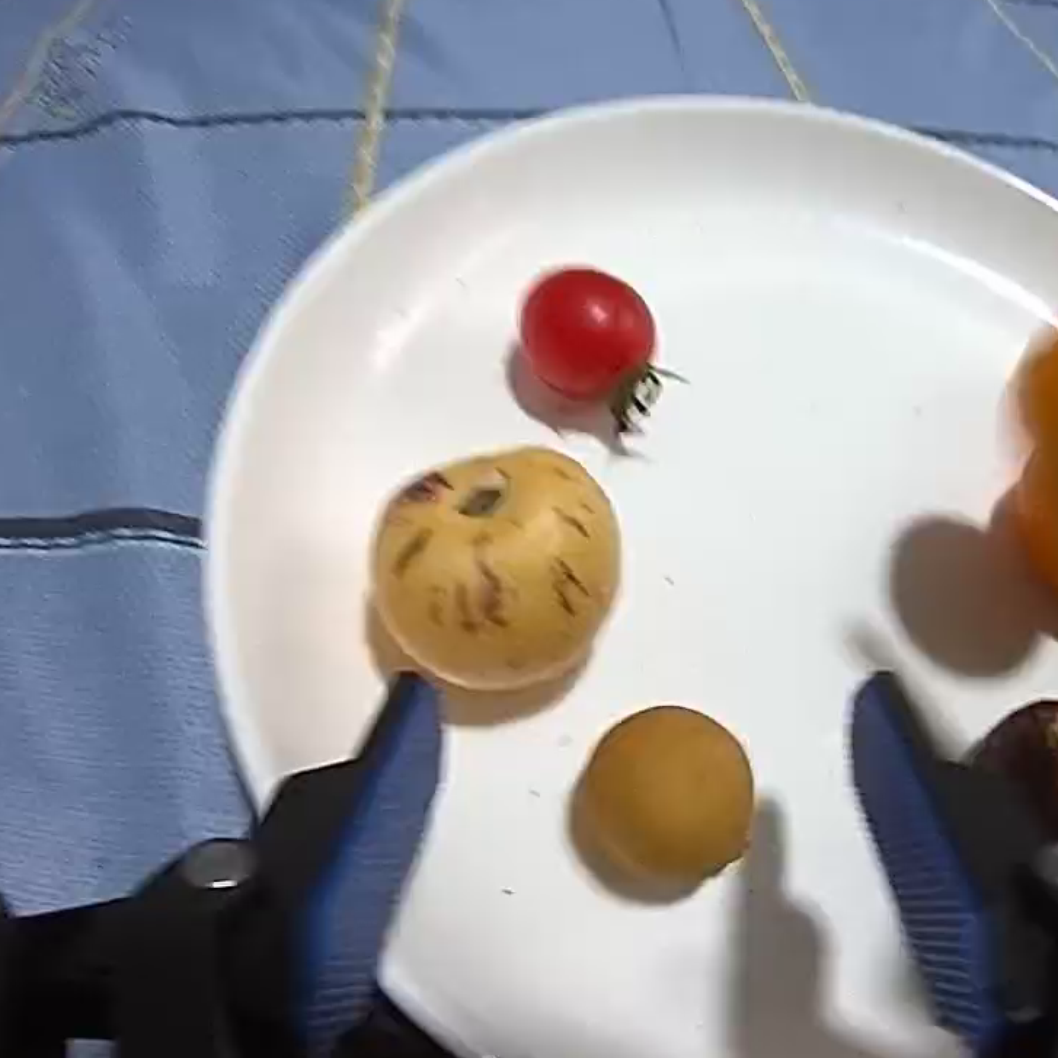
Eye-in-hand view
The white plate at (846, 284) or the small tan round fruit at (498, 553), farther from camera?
The white plate is further.

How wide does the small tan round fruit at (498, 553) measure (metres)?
0.039 m, roughly.

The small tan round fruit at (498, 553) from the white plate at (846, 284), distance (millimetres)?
Roughly 143 mm in a straight line.

